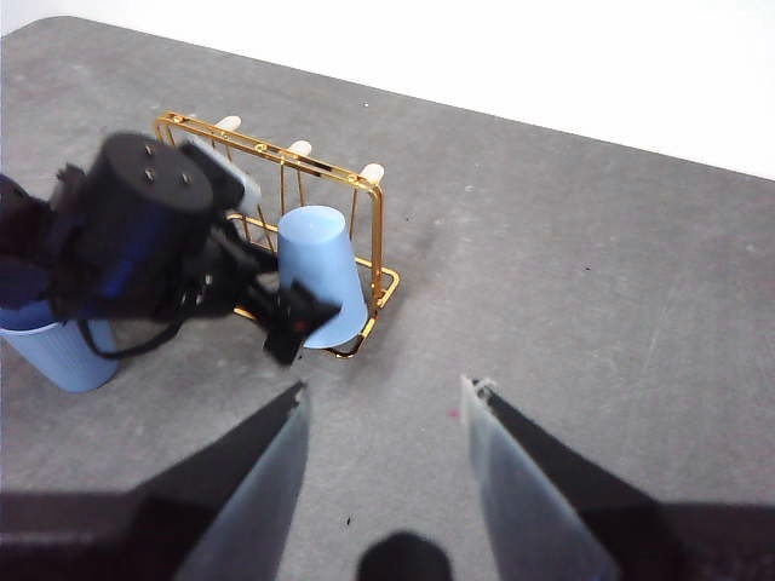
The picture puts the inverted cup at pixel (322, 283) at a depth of 45.2 cm.
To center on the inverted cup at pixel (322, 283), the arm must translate left.
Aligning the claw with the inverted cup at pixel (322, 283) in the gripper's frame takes 6.1 cm left and 8.7 cm down.
